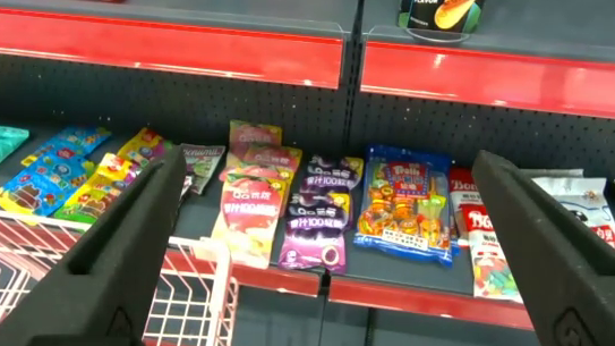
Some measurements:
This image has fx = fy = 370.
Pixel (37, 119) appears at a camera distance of 82 cm.
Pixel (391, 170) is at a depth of 69 cm.
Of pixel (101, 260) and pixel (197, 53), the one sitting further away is pixel (197, 53).
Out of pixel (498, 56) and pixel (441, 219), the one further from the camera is pixel (441, 219).
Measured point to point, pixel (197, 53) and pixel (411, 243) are 44 cm apart.
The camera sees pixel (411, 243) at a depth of 60 cm.
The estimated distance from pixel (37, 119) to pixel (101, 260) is 94 cm.
